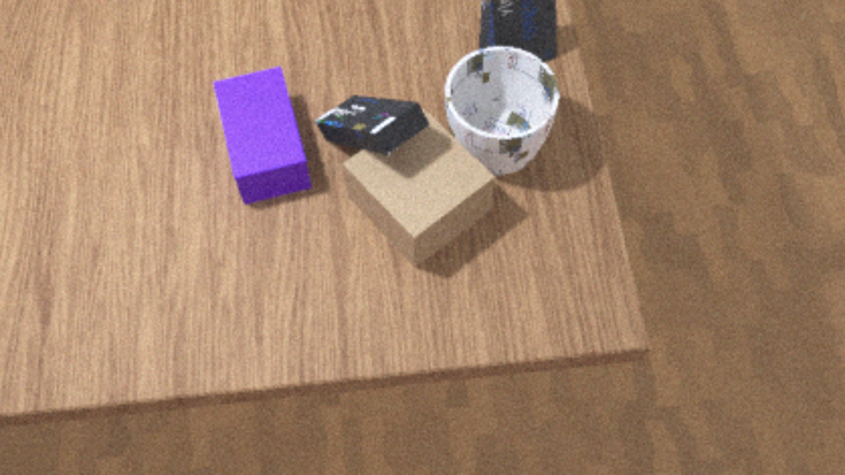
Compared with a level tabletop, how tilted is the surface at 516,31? 77°
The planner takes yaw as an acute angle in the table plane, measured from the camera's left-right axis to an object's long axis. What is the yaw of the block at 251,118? 74°
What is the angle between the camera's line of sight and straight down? 28°
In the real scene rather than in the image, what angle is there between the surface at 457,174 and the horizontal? 0°
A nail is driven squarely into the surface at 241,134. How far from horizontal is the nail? 90°
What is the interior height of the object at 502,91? 0.073 metres
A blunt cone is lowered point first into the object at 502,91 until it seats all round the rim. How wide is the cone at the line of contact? 0.089 metres
